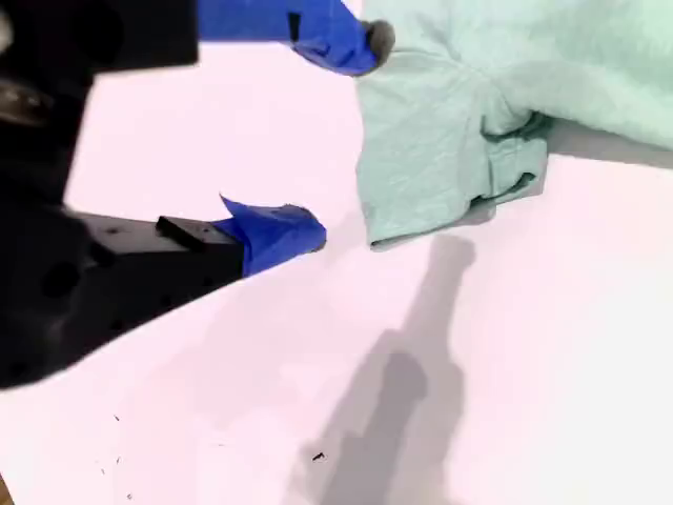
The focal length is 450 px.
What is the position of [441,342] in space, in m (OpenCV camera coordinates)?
(0.026, 0.035, 0.147)

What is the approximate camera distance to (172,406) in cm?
21.1

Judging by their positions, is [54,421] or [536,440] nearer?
[536,440]

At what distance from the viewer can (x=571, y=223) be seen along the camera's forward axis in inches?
5.37

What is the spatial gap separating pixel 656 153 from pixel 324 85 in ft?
0.479

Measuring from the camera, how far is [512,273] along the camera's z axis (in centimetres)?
14.1

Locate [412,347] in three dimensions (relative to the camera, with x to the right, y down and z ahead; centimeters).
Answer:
(1.8, 3.8, 15.1)

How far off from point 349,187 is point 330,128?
0.037 metres

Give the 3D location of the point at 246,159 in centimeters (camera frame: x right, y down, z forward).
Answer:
(-6.0, -4.9, 24.1)

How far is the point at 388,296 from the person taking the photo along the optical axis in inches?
6.43

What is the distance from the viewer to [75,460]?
0.242 meters

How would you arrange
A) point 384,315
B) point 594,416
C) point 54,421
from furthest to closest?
point 54,421 > point 384,315 > point 594,416

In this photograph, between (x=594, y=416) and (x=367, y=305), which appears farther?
(x=367, y=305)

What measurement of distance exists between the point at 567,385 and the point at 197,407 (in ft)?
0.502

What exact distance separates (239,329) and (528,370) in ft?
0.406

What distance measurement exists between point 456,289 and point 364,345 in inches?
1.59

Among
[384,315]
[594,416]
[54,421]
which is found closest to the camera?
[594,416]

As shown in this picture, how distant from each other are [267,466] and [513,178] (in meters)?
0.143

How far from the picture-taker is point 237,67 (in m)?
0.279

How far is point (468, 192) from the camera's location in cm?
15.2

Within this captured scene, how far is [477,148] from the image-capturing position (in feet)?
0.503

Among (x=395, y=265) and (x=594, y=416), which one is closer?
(x=594, y=416)

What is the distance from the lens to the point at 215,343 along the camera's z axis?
0.207m
